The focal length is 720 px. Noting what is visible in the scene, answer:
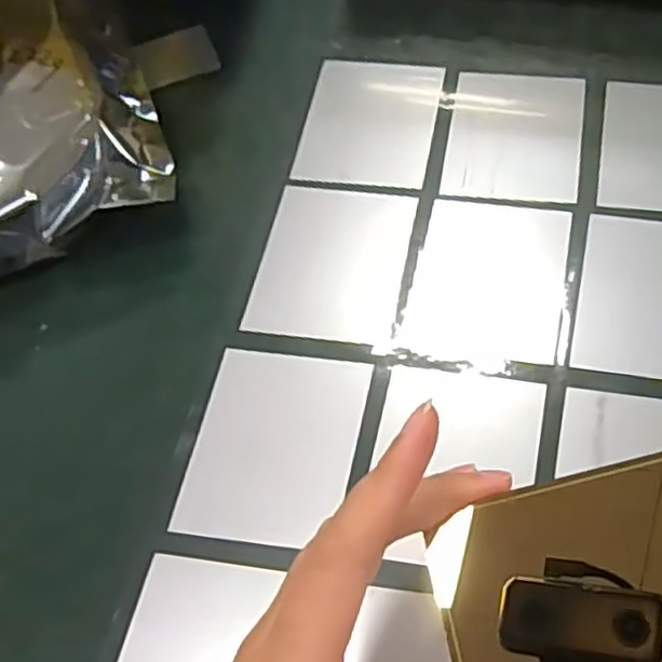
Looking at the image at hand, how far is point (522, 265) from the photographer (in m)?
0.40

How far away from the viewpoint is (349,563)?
19.1 centimetres

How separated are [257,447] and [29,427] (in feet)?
0.36

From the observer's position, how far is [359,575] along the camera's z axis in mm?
191

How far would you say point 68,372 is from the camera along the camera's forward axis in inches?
16.17

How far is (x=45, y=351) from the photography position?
0.42 m

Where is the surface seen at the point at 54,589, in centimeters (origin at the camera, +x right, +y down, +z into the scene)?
(-12.2, 12.1, 35.3)

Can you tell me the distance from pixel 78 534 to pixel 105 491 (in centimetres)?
2.2

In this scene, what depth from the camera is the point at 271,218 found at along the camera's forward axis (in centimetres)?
44.1

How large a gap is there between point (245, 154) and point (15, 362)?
0.567 feet

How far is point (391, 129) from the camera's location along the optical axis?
1.500 feet

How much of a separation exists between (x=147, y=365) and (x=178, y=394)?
27 millimetres

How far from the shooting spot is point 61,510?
1.219 ft

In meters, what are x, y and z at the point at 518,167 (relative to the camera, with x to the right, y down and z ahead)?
(0.113, -0.093, 0.423)

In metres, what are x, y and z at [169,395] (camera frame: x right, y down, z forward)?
(-0.077, 0.036, 0.391)

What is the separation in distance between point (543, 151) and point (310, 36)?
178 millimetres

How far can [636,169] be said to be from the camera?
40.8 centimetres

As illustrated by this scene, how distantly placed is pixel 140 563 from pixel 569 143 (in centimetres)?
32.5
